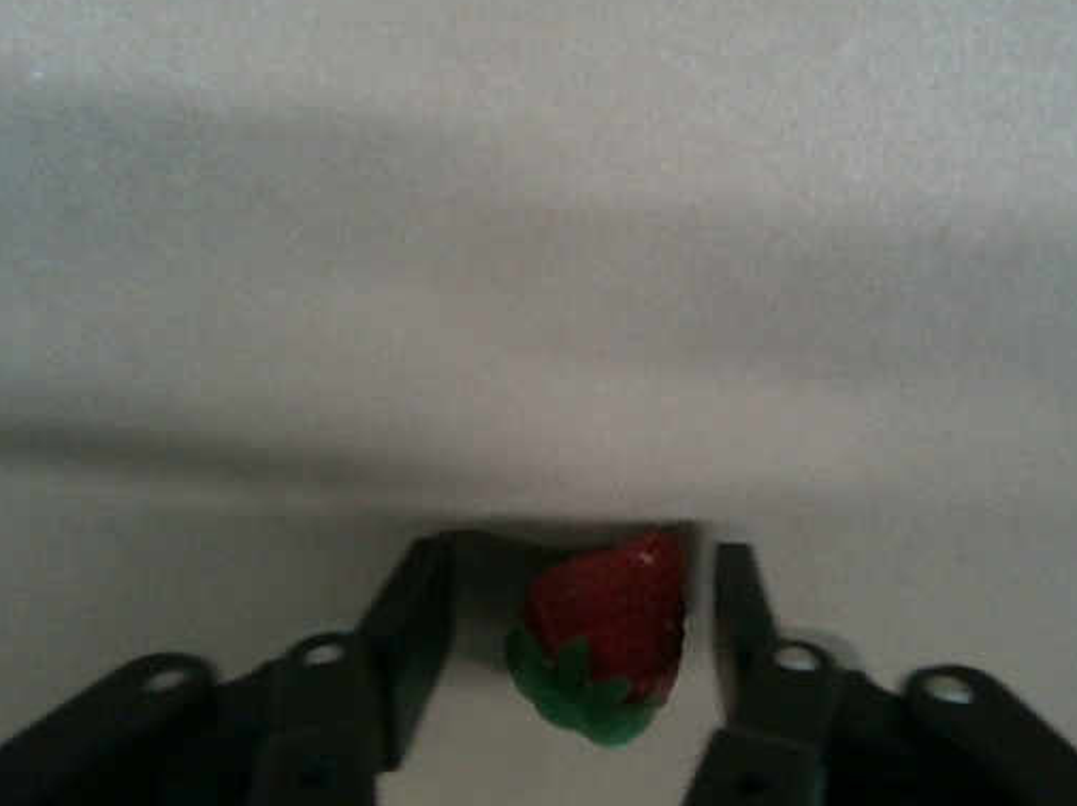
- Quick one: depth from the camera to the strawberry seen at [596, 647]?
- 5.4 inches.
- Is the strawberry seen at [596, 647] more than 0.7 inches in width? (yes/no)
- Yes.
